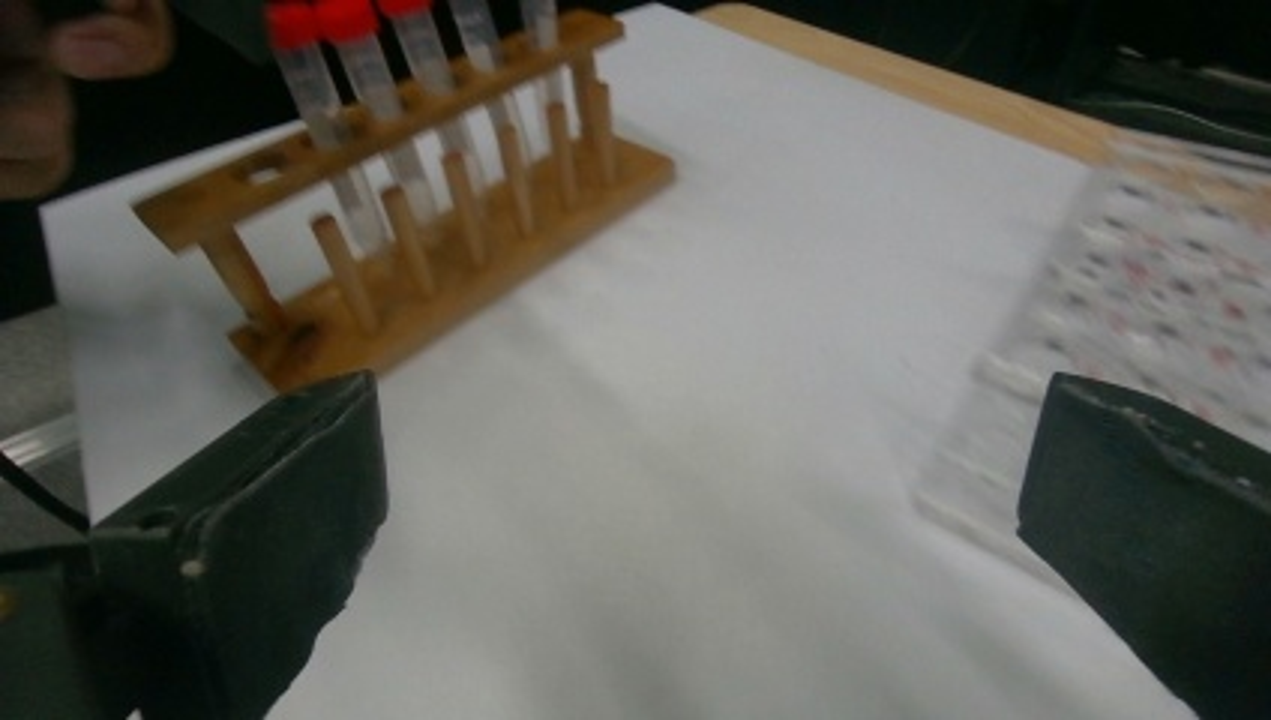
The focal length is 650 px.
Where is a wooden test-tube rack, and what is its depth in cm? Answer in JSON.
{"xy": [394, 295], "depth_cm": 30.6}
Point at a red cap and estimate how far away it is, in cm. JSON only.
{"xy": [298, 37], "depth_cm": 24.0}
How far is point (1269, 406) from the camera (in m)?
0.246
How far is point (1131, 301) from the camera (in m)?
0.282
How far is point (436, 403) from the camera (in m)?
0.277
